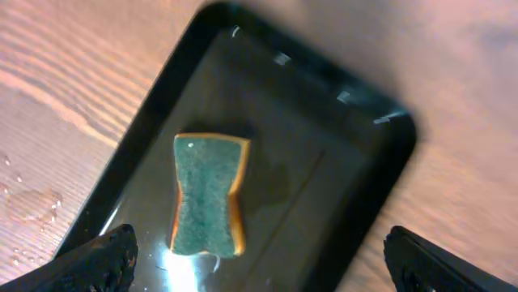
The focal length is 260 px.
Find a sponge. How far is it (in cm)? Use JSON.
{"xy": [209, 195], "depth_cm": 19.3}
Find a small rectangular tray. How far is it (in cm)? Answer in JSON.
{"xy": [340, 162], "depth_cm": 22.6}
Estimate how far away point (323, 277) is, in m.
0.23
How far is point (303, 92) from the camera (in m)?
0.22
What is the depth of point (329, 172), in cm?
22.6
